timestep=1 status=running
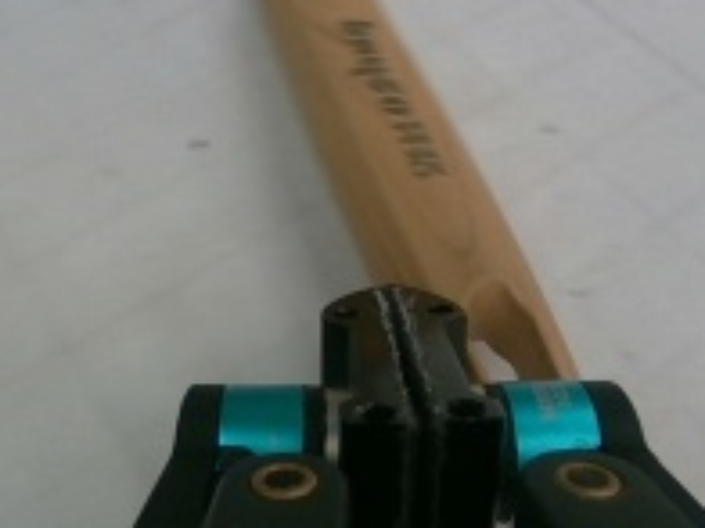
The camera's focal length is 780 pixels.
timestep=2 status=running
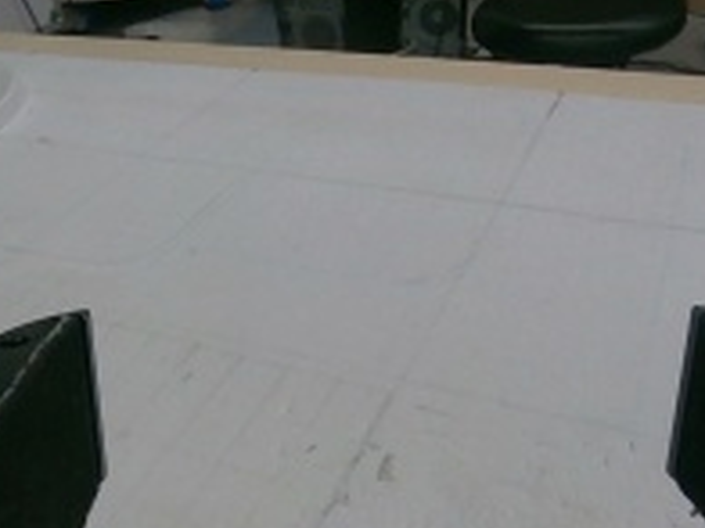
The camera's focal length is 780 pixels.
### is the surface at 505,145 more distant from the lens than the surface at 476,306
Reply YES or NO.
YES.

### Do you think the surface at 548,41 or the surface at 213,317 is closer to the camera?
The surface at 213,317.

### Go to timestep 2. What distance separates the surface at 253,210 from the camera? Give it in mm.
375 mm.

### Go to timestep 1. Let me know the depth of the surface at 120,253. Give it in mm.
136 mm.

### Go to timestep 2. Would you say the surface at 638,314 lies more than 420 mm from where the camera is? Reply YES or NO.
NO.

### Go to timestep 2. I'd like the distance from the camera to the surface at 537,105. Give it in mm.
447 mm.

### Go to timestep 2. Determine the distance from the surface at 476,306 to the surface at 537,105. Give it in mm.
188 mm.

